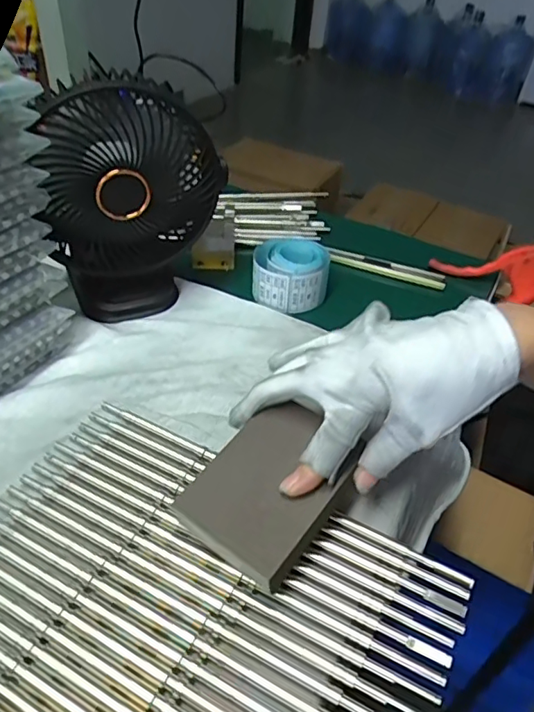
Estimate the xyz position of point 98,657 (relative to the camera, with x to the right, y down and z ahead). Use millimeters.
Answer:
(-82, 146, 262)

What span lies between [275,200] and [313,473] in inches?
16.58

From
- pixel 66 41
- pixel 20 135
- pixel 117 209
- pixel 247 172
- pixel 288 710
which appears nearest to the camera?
pixel 288 710

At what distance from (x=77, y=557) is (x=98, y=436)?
3.48 inches

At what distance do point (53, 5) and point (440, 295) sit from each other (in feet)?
1.46

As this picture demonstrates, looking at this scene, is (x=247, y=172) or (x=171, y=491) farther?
(x=247, y=172)

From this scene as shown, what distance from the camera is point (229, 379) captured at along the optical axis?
42.2 cm

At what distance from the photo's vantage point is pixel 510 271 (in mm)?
512

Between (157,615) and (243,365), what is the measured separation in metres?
0.20

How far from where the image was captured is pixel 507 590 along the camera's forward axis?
0.52 meters

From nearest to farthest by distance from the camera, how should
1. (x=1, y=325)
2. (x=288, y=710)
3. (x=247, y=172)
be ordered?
(x=288, y=710), (x=1, y=325), (x=247, y=172)

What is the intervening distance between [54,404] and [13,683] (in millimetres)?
184

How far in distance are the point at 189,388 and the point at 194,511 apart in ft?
0.36

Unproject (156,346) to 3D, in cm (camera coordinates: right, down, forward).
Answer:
(-8.9, -0.8, 43.9)

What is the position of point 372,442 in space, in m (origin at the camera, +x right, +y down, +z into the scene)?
(0.060, 0.049, 0.306)

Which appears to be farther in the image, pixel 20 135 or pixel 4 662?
pixel 20 135

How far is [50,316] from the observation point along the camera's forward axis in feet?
1.31

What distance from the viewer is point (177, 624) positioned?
27.5 cm

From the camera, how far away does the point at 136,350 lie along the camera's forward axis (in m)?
0.43

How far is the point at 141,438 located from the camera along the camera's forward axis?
1.207 feet

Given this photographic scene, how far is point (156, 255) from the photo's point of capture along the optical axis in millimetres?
448

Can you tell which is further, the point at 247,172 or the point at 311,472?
the point at 247,172

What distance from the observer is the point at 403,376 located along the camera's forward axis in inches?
11.10
